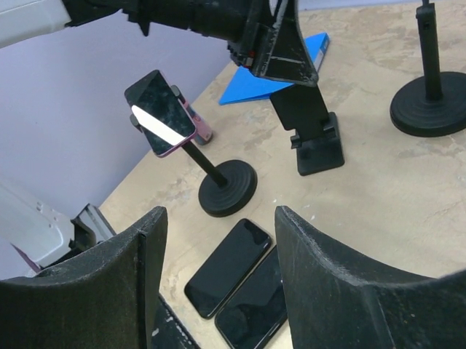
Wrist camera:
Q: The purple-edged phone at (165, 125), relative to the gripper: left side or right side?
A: left
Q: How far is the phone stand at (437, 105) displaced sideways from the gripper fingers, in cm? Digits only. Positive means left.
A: -28.6
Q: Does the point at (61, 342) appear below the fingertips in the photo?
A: yes
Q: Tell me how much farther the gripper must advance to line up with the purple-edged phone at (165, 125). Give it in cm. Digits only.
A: 25.9
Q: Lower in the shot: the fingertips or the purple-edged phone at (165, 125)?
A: the fingertips
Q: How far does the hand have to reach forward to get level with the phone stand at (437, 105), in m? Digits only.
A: 0.255
